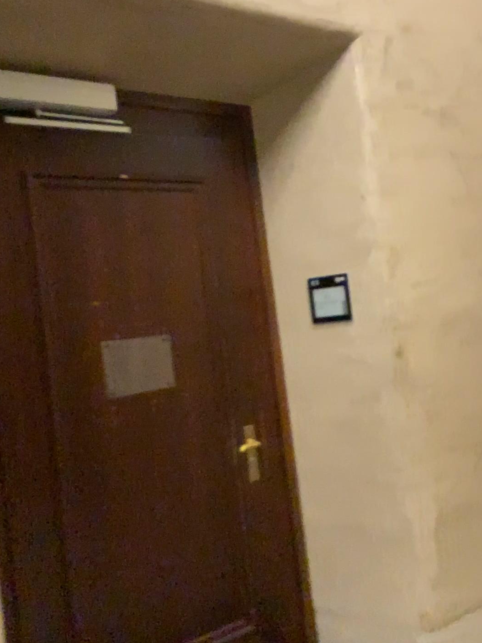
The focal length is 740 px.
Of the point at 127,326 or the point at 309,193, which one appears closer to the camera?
the point at 127,326

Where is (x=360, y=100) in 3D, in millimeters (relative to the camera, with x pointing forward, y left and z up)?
(3039, -501, 925)

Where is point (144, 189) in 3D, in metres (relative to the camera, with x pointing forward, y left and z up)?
(3.03, 0.40, 0.54)

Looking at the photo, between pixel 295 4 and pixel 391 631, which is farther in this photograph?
pixel 391 631

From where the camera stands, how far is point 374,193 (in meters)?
3.04

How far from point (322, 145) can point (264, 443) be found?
4.41ft

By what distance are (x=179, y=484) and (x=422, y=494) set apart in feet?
3.30

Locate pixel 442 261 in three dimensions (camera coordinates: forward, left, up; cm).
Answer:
(328, -91, 27)

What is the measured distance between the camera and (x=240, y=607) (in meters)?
3.18

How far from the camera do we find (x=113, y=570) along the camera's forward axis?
2819mm

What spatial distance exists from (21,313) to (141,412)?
622 millimetres

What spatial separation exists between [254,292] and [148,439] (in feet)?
2.78

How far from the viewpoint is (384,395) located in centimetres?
307

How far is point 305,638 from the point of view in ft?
11.1

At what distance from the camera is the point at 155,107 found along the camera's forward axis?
10.2 ft

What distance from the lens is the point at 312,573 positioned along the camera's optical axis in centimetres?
338

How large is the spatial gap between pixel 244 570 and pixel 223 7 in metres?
2.27

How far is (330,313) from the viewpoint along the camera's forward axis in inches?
125

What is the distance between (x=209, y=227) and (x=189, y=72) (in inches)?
25.6

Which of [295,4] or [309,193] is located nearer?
[295,4]

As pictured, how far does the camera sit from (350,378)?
10.4 feet
